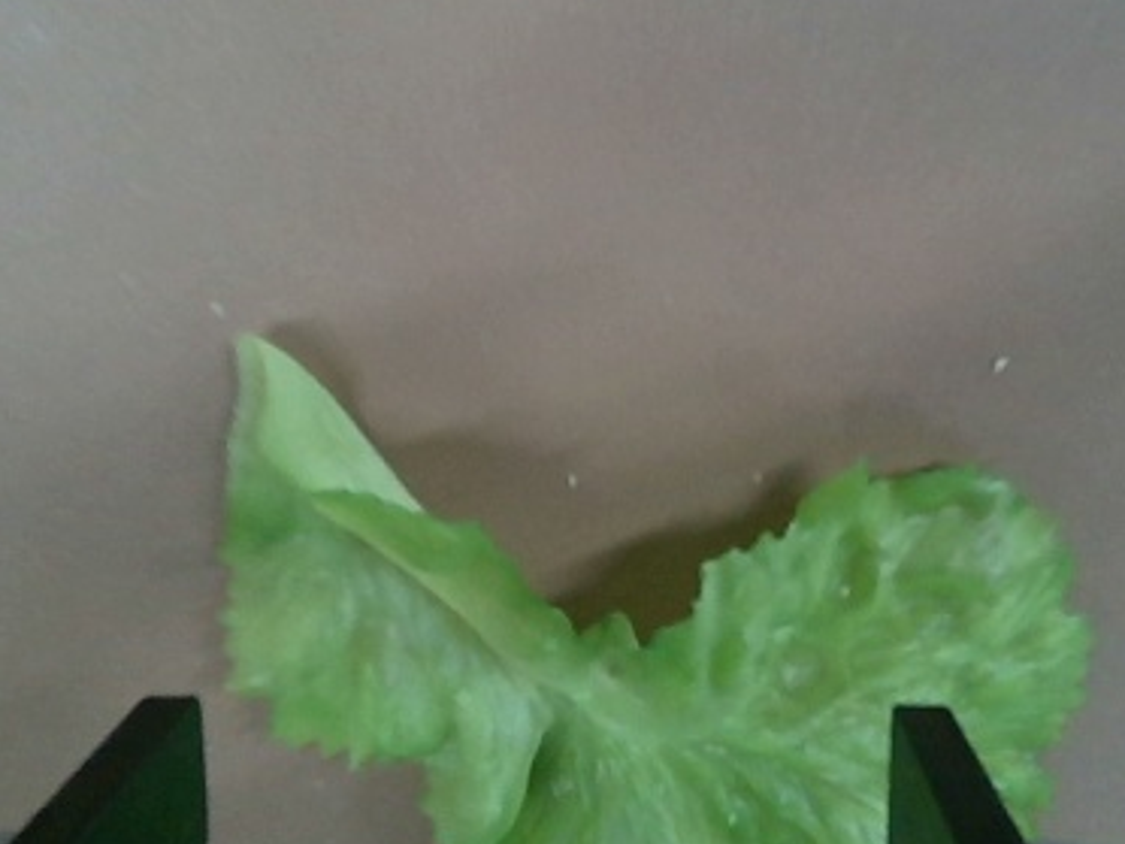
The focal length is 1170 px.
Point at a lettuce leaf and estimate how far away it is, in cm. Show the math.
Pixel: (663, 812)
Edges: (230, 651), (1045, 799)
Apparent size = √((1045 - 230)² + (799 - 651)²) = 828 px
True size ≈ 14.9 cm
Distance = focal length · true size / apparent size = 1170 · 14.9 / 828 = 21.1 cm
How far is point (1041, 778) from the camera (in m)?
0.218
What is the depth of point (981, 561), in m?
0.196
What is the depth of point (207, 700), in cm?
19.6
